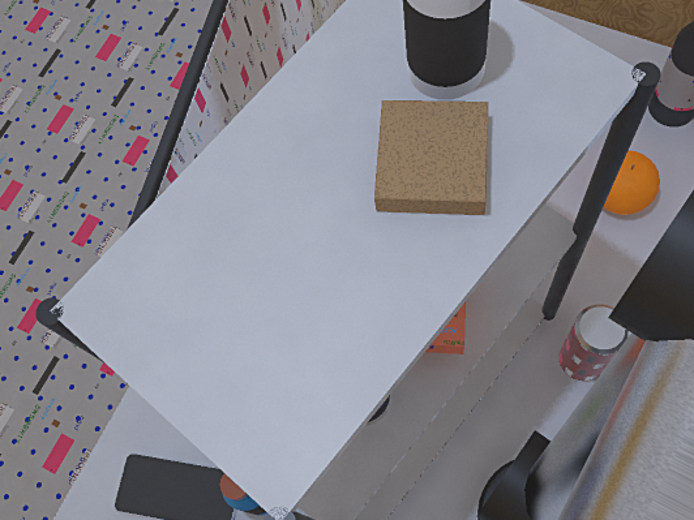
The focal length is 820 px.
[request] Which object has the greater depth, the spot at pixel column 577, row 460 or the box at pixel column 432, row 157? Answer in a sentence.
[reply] Checking the spot at pixel column 577, row 460 against the box at pixel column 432, row 157, the farther from the camera turns out to be the spot at pixel column 577, row 460.
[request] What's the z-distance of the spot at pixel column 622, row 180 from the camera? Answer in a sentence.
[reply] The spot at pixel column 622, row 180 sits 95.9cm from the camera.
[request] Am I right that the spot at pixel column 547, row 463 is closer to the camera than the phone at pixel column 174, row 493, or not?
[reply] Yep
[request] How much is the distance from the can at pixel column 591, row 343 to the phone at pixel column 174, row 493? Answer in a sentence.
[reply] The can at pixel column 591, row 343 and the phone at pixel column 174, row 493 sit about 49.7cm from each other.
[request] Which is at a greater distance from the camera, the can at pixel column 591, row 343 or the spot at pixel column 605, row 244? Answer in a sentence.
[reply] Checking the can at pixel column 591, row 343 against the spot at pixel column 605, row 244, the farther from the camera turns out to be the spot at pixel column 605, row 244.
